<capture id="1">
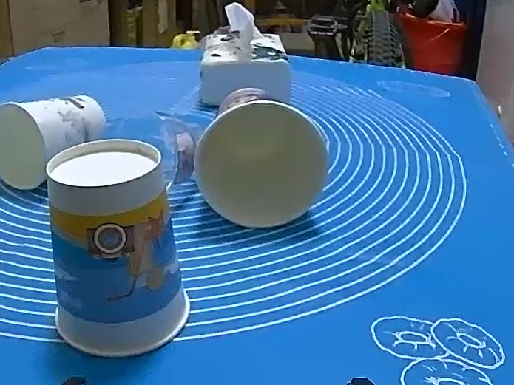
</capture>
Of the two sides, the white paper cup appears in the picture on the left.
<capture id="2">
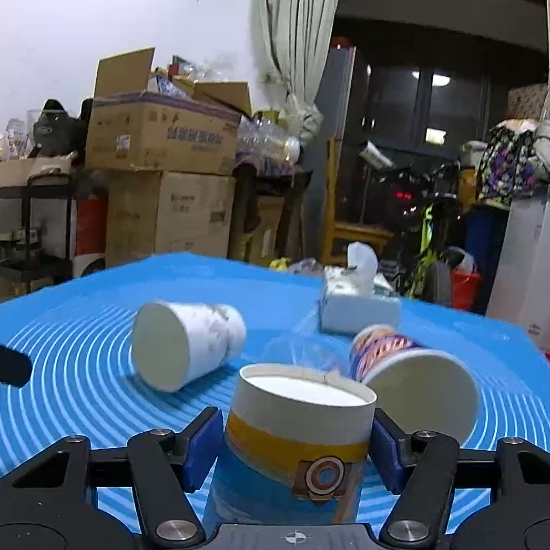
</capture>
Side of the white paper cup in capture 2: left.
